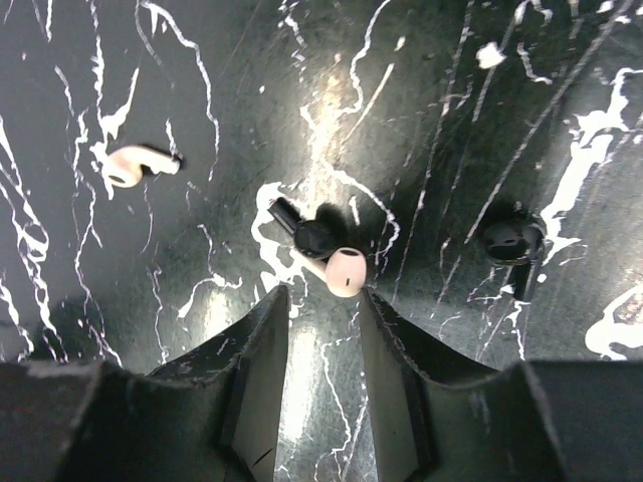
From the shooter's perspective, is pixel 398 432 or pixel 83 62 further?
pixel 83 62

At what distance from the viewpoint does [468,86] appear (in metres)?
0.12

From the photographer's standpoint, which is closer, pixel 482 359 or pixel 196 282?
pixel 482 359

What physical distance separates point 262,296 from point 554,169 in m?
0.12

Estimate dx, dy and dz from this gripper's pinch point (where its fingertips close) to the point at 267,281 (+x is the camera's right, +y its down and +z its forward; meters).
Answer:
(-0.024, -0.003, 0.026)

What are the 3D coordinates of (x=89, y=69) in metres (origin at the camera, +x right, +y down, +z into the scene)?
(-0.098, -0.073, 0.162)

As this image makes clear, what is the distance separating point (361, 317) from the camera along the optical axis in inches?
5.51

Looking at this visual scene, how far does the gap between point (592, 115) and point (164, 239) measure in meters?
0.17

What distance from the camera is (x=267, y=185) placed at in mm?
155

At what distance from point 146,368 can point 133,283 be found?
2.39 inches

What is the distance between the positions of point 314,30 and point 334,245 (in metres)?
0.07

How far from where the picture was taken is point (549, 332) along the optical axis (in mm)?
139

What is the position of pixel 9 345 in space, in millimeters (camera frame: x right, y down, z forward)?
(-232, 74, 286)

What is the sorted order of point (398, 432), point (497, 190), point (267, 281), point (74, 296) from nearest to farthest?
1. point (398, 432)
2. point (497, 190)
3. point (267, 281)
4. point (74, 296)

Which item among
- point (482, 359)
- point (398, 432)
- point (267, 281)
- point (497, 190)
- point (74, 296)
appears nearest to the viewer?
point (398, 432)

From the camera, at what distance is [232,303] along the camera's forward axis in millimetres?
188

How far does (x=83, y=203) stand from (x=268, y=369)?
0.15m

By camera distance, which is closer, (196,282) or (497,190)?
(497,190)

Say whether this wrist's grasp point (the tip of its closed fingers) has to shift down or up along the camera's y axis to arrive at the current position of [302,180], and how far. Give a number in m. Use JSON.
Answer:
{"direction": "up", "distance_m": 0.044}

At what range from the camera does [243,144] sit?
0.15 meters

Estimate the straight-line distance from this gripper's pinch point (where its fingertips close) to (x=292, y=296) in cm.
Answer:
2.7

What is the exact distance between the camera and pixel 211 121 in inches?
5.99

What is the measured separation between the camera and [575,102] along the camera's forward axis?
0.11 m

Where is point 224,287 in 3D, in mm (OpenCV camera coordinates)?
(-48, 20, 186)

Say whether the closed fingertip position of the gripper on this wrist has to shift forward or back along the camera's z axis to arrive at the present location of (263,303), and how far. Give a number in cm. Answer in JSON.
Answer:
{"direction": "back", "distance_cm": 2.4}

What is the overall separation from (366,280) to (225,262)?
6.6 centimetres

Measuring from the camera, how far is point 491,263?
0.14m
